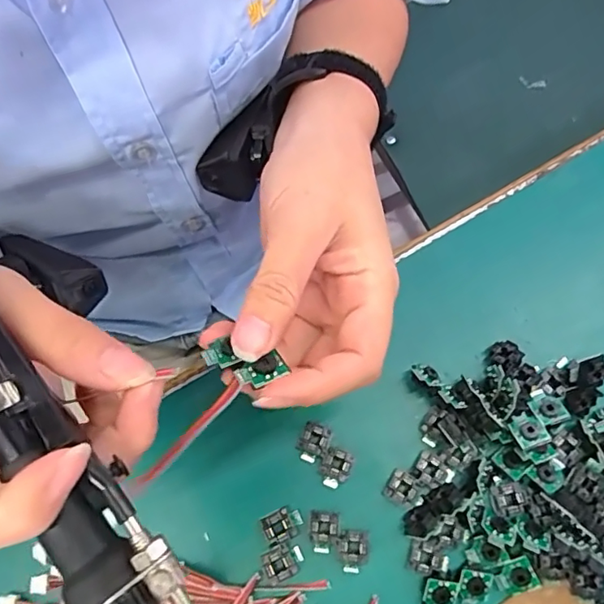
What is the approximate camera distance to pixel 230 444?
26.4cm

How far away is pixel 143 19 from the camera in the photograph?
0.744 feet

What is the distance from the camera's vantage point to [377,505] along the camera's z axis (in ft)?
0.84

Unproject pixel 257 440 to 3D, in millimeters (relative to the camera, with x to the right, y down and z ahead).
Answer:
(-22, 69, 265)

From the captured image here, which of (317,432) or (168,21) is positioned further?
(317,432)

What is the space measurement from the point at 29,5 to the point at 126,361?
0.15 m

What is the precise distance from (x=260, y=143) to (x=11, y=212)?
0.14 m

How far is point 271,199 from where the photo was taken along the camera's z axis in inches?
7.97

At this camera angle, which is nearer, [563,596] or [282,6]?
[563,596]

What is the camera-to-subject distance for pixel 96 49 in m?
0.23

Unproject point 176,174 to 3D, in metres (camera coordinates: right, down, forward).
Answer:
(-0.069, -0.070, 0.290)

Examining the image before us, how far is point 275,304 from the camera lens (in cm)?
19.2

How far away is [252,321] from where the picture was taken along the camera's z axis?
18.9 cm

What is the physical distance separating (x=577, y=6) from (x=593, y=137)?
1.832 feet

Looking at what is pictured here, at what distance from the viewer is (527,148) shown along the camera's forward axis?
694 mm

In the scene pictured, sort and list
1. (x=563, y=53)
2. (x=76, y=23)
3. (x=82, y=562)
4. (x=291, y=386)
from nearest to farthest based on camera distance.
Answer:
1. (x=82, y=562)
2. (x=291, y=386)
3. (x=76, y=23)
4. (x=563, y=53)

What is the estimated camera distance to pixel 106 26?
226 mm

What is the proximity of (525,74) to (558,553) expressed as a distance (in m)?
0.65

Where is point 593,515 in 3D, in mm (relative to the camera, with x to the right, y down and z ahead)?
(130, 96, 237)

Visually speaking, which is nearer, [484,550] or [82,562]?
[82,562]

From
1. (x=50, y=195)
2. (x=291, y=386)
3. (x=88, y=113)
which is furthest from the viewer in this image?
(x=50, y=195)

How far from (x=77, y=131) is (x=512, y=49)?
0.69 m

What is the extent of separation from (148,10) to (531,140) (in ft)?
1.96
